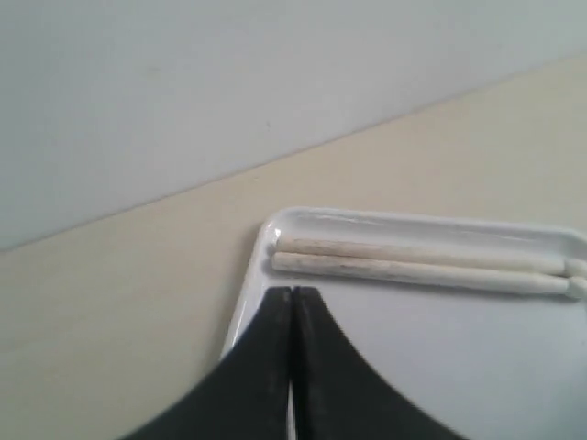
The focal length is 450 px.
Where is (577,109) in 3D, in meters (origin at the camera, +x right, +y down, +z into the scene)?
(0.277, -0.088, 0.443)

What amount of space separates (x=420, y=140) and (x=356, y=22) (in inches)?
5.17

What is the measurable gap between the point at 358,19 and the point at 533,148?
19.9 centimetres

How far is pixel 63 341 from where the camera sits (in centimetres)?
33.0

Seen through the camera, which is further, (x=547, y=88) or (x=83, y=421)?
(x=547, y=88)

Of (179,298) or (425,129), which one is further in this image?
(425,129)

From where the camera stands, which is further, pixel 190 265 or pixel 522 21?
pixel 522 21

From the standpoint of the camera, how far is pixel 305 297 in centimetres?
10.9

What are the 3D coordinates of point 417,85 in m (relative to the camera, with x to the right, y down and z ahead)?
(0.124, -0.113, 0.448)

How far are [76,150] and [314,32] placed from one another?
210 mm

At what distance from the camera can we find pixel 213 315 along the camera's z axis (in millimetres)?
333

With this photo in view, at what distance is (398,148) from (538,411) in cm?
24.1

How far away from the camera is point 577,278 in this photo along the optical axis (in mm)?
319

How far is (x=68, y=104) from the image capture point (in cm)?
32.9

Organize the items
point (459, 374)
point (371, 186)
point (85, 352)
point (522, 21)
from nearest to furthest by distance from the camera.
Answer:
point (459, 374) → point (85, 352) → point (371, 186) → point (522, 21)

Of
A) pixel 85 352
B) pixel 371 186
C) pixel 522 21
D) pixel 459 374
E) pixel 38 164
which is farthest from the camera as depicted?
pixel 522 21

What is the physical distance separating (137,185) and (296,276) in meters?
0.169

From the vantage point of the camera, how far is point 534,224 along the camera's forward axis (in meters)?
0.358

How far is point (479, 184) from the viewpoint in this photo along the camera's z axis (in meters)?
0.393

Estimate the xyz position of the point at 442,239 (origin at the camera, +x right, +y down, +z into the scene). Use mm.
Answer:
(117, 31, 353)

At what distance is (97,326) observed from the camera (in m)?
0.335

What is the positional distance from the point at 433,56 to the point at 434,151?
90 mm

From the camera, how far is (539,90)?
1.539 feet
